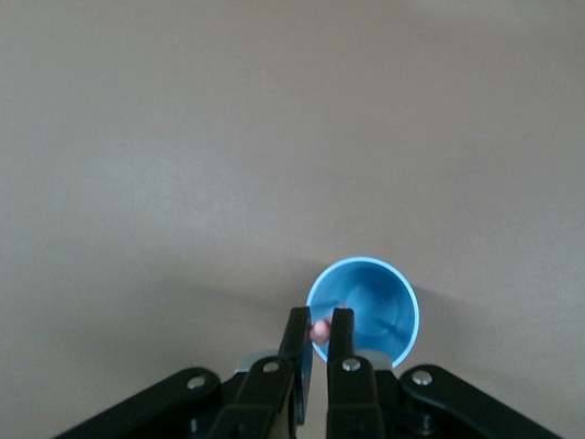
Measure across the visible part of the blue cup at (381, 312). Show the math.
Real size ≈ 7.7 cm
Edges: (323, 273), (416, 335)
Apparent size = √((416 − 323)² + (335 − 273)²) = 112 px
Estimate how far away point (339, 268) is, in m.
0.309
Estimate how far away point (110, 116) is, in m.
0.477
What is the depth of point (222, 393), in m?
0.112
